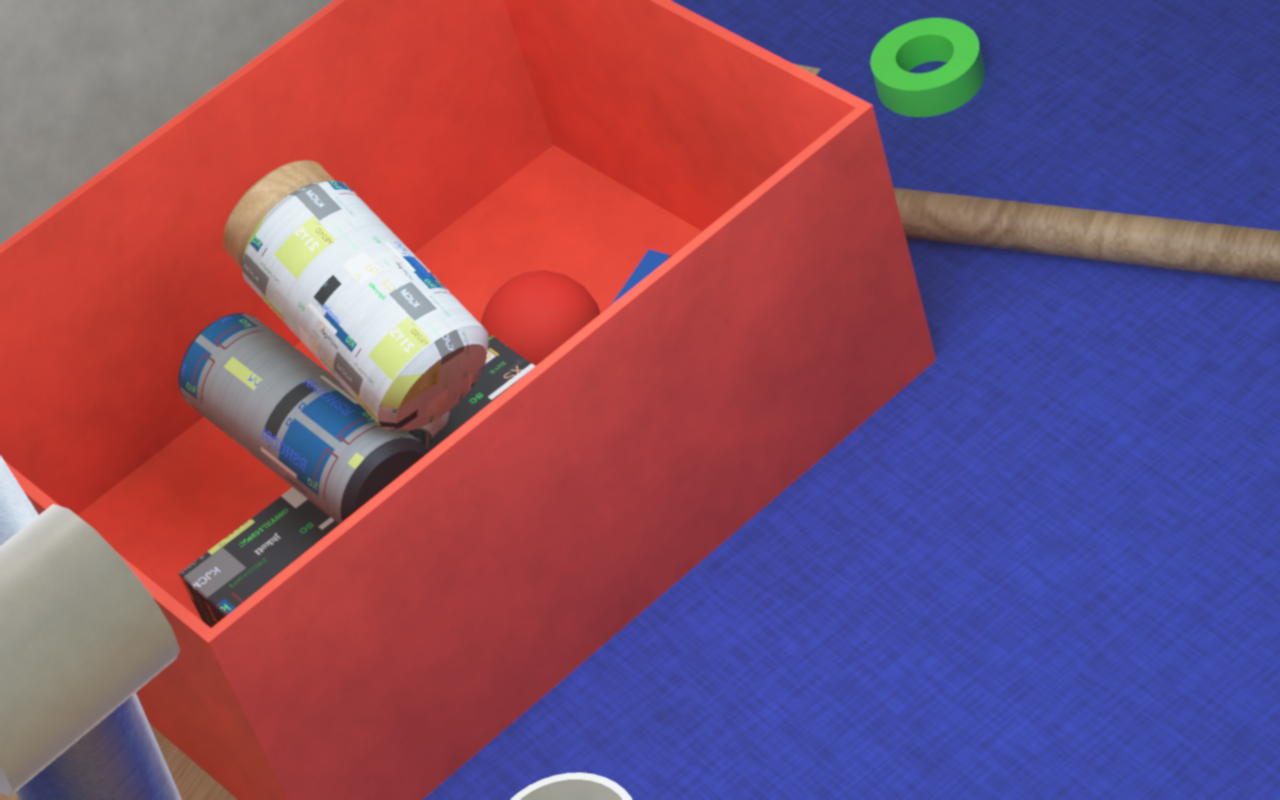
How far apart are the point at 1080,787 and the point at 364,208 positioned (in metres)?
0.42

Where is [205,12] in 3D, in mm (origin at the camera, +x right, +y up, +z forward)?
(-295, 263, 2242)

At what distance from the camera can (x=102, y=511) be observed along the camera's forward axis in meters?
1.71

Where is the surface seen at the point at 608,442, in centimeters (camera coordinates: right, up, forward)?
(-1.4, -1.9, 150.8)

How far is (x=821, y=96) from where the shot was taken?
1.55 meters

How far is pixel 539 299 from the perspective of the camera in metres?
1.65

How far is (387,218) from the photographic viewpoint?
5.811ft

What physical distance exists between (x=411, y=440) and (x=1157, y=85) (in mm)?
479

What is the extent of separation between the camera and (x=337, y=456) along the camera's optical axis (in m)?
1.52

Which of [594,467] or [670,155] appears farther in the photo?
[670,155]

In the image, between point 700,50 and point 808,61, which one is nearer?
point 700,50

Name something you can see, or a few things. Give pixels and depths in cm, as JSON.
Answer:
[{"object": "jar", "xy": [356, 296], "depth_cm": 149.7}]

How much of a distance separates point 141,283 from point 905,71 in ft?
1.40

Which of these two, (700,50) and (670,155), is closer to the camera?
(700,50)

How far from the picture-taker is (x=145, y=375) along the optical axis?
1.70 m

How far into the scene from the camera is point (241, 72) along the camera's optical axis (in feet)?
5.46

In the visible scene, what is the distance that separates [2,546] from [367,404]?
0.51m

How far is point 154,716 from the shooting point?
5.192ft
